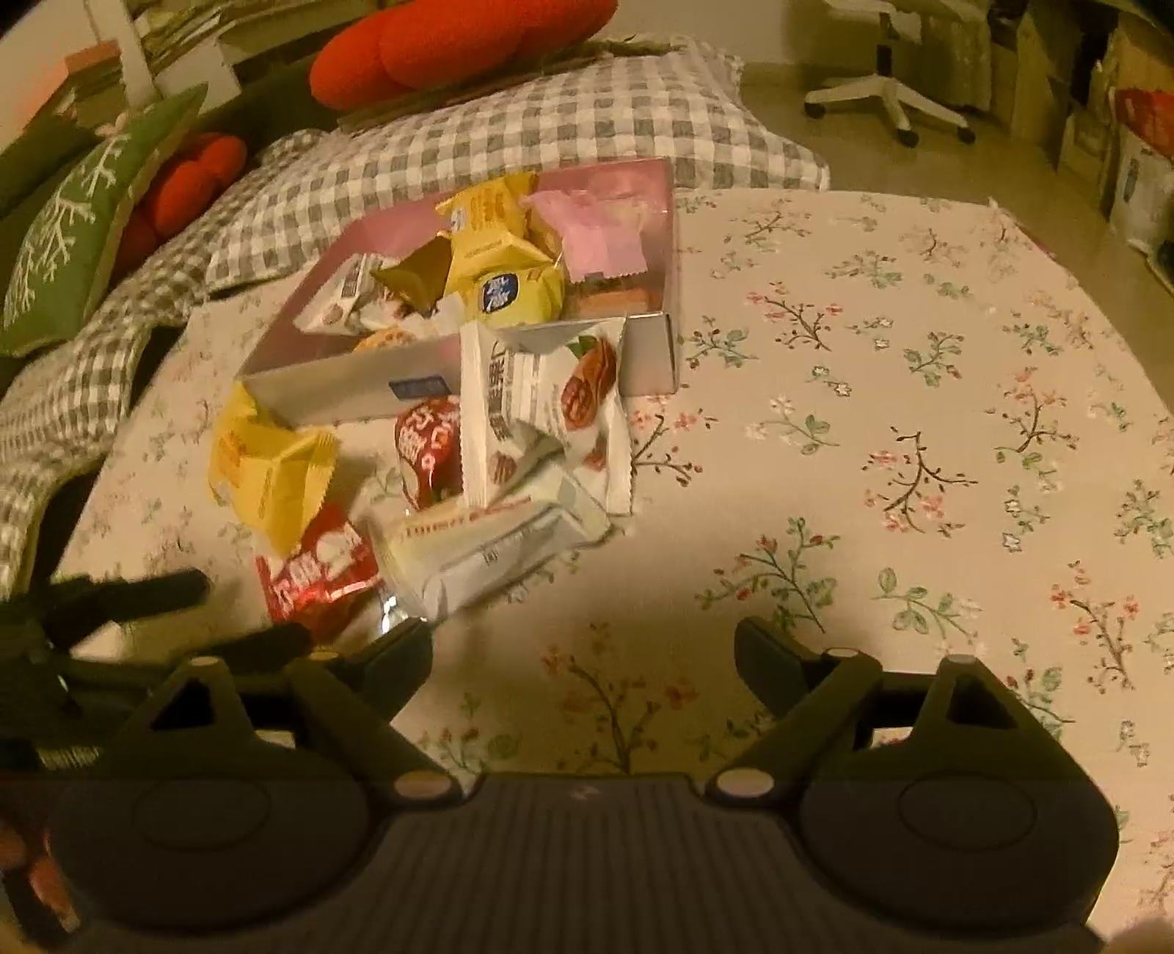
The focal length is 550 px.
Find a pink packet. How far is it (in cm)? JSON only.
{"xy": [601, 243], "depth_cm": 25.2}
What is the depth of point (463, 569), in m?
0.178
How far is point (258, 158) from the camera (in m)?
0.644
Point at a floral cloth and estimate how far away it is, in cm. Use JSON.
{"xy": [910, 452], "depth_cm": 20.5}
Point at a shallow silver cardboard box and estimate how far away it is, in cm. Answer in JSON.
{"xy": [307, 379], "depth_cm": 26.4}
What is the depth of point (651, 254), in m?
0.316
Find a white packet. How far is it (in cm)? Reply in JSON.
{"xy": [446, 555], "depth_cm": 18.2}
